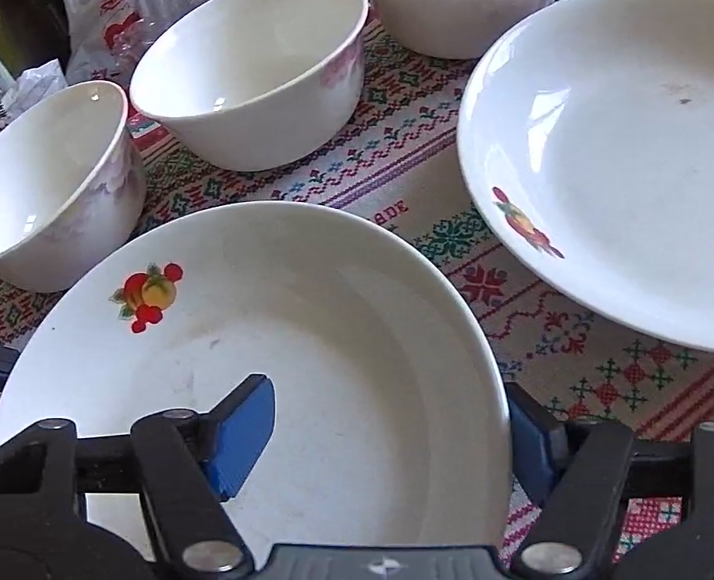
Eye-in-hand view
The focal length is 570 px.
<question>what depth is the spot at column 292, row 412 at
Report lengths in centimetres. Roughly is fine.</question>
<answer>17</answer>
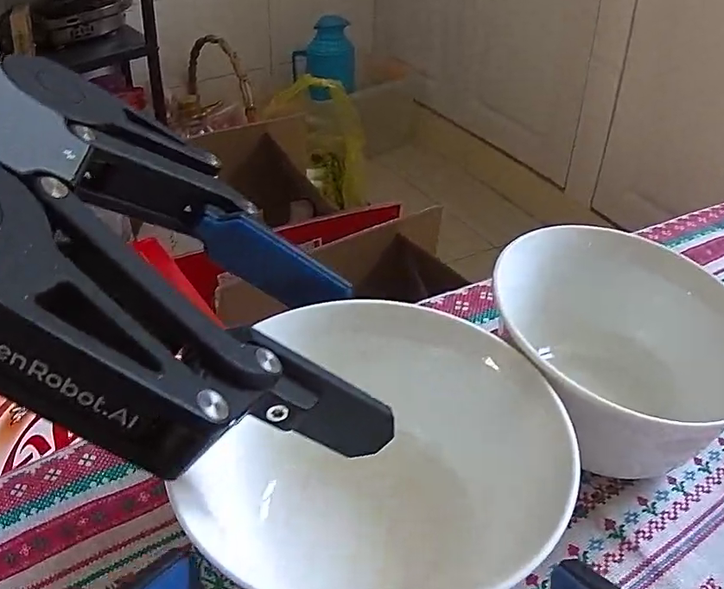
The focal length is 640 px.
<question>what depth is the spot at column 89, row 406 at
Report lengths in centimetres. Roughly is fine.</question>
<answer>11</answer>
